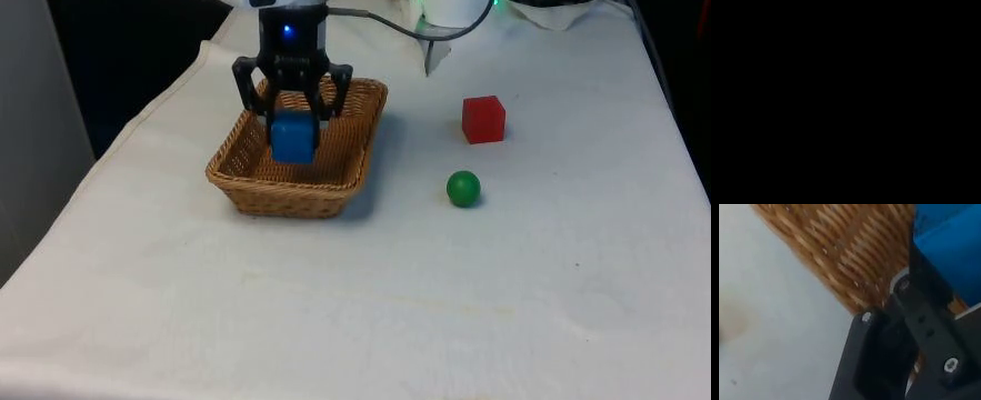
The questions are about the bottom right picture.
**How far is the point at (x=735, y=280) from me, looking through this camera? Roughly is fine.**
38 centimetres.

**Which is nearer to us in this shot, the point at (x=866, y=247) or the point at (x=821, y=349)?**
The point at (x=866, y=247).

**am i right that the point at (x=846, y=325) is further from camera than the point at (x=900, y=244)
Reply YES or NO.**
YES.

**How far into the scene is the point at (x=826, y=320), counting from the camera? Roughly is fine.**
39 centimetres.

**Along the viewing direction, how far away is the point at (x=750, y=308)? Roughly is fine.**
39 centimetres.

